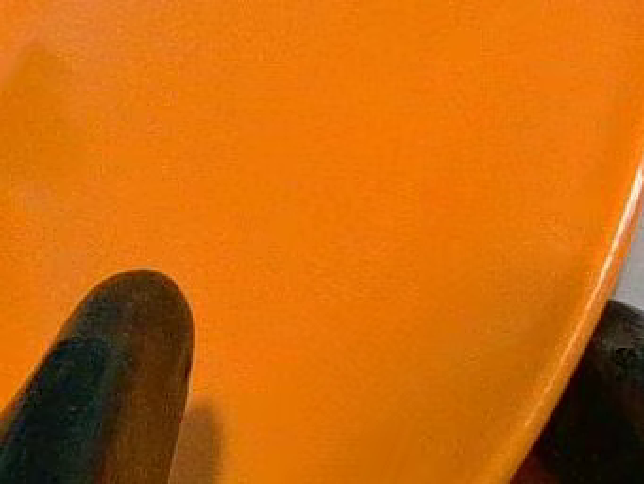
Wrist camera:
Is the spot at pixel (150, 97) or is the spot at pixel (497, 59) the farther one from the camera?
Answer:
the spot at pixel (150, 97)
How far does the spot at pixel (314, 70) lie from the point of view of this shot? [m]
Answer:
0.144 m
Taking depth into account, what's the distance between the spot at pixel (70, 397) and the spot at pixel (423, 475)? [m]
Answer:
0.041 m
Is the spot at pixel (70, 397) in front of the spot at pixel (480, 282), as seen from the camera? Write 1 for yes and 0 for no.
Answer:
1
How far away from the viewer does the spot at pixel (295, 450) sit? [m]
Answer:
0.106 m
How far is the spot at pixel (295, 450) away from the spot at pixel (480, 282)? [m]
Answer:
0.035 m
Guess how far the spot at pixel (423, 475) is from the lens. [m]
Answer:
0.087 m
